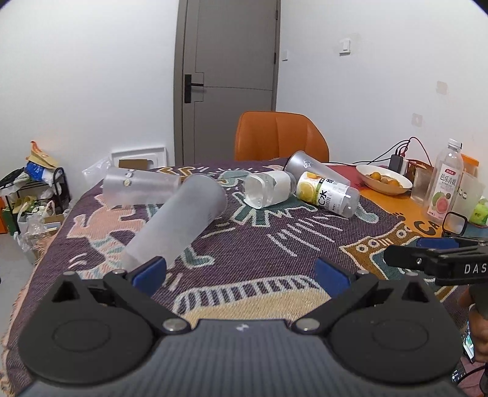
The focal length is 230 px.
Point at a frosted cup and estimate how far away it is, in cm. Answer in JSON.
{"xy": [126, 186], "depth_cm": 39.1}
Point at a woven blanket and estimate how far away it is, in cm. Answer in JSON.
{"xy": [249, 265], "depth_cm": 30.2}
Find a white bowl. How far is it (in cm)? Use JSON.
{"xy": [380, 189], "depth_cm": 57.5}
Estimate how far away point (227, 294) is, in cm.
25.4
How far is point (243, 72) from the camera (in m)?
1.649
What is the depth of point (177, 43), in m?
1.369
